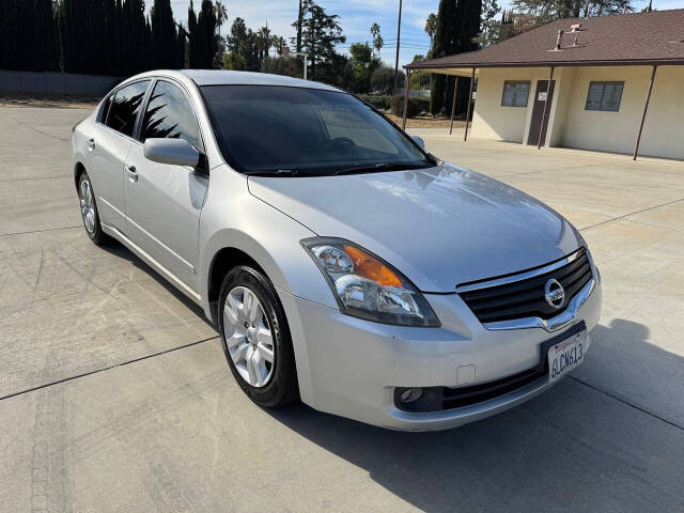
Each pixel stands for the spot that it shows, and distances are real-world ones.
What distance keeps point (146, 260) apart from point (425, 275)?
2315 mm

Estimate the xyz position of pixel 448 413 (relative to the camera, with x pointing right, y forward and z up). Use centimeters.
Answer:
(42, 203, -62)

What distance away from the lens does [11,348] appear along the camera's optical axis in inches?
118

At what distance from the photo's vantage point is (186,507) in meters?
1.95

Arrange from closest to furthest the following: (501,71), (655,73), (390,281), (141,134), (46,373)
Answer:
(390,281) → (46,373) → (141,134) → (655,73) → (501,71)

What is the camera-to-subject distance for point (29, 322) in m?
3.32

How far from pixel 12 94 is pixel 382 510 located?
4400 centimetres

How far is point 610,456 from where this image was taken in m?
2.33

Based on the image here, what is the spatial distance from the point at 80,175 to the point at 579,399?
4514 millimetres

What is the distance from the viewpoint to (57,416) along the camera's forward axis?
243 centimetres

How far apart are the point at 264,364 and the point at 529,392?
1.19 m

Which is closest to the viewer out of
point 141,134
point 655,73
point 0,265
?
point 141,134

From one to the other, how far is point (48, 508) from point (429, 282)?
5.42 ft

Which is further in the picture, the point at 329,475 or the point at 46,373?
the point at 46,373

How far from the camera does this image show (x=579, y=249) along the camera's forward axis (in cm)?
266

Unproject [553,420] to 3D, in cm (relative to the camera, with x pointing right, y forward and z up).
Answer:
(105, 257, -82)

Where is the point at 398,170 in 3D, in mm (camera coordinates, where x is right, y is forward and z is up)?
(342, 3150, 525)

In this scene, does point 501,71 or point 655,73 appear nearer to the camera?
point 655,73

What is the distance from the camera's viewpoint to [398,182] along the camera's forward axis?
113 inches

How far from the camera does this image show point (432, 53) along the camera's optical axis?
39094 mm

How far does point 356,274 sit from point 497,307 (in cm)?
58

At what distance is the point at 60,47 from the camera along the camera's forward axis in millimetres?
39750
